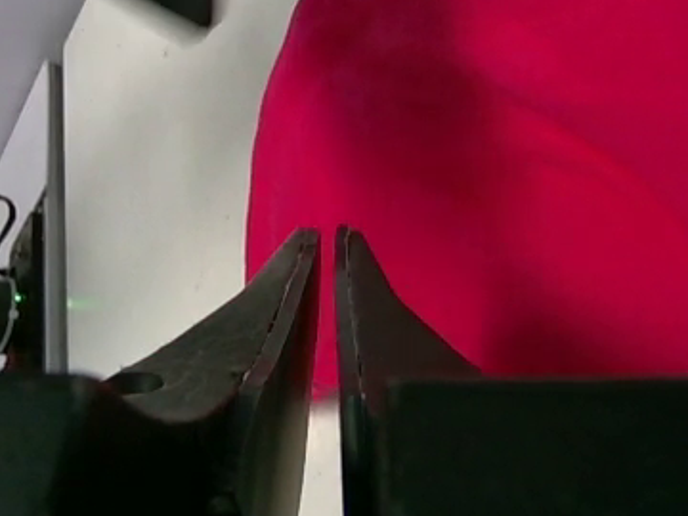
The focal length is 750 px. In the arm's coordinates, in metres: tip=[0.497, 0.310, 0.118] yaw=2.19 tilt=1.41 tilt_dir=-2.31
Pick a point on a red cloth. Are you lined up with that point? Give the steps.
Red cloth: at (543, 79)
Spot straight below the gripper: (516, 291)
Offset right in the picture ≈ 0.017 m
Offset up in the picture ≈ 0.050 m
Picture right, in the arm's axes = (cos(yaw), sin(yaw)) = (cos(2.19), sin(2.19)) = (-0.580, 0.814)
Picture up, in the arm's axes = (-sin(yaw), cos(yaw)) = (-0.814, -0.580)
Move = offset right * picture right + offset up * picture up = 0.017 * (-0.580, 0.814) + 0.050 * (-0.814, -0.580) = (-0.051, -0.015) m
Target = tip + move = (0.497, 0.310) + (-0.051, -0.015) = (0.446, 0.295) m
Distance to move = sqrt((-0.051)^2 + (-0.015)^2) = 0.053 m
Lined up (within 0.02 m)? 0.053 >= 0.02, so no
